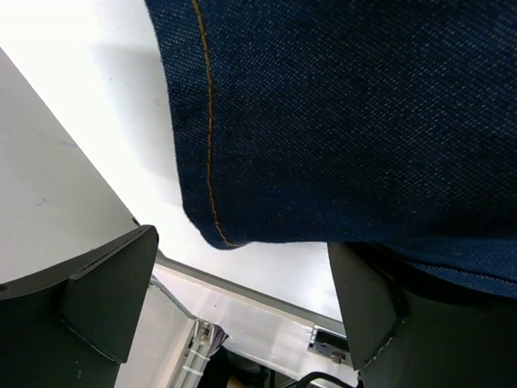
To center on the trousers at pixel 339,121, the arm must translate right.
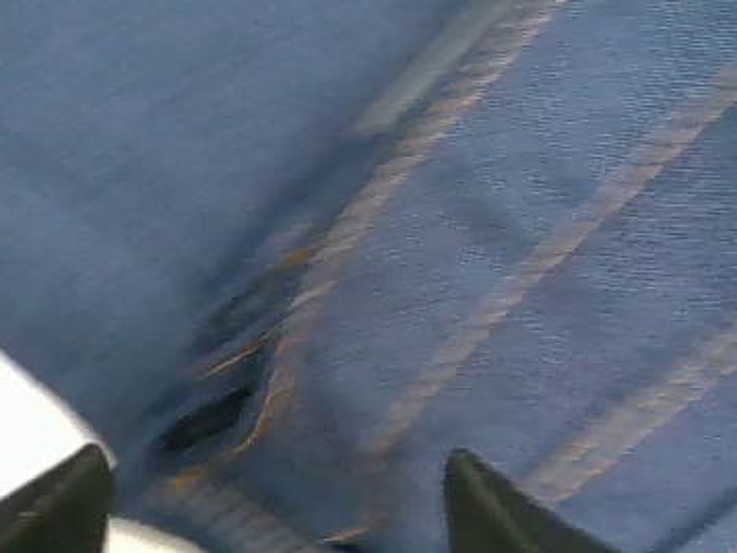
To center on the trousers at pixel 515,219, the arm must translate right.
